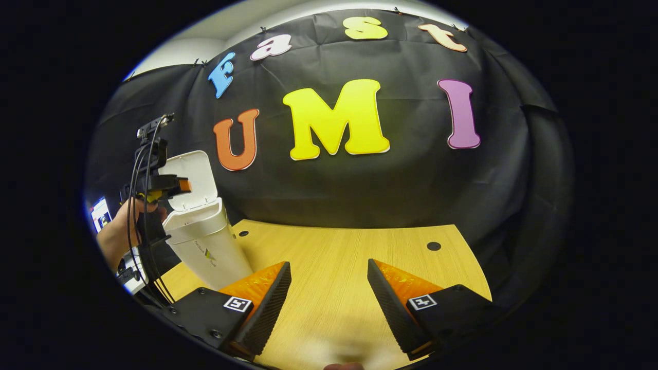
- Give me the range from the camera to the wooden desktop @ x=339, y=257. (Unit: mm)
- Somewhere near 520 millimeters.
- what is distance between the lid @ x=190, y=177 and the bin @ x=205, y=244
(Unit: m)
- 0.265 meters or so.
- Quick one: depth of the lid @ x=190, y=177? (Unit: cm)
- 39.0 centimeters from the camera.
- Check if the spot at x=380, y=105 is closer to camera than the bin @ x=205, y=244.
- Nope
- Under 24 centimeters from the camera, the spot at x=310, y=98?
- Nope
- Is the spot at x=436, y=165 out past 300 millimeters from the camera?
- Yep
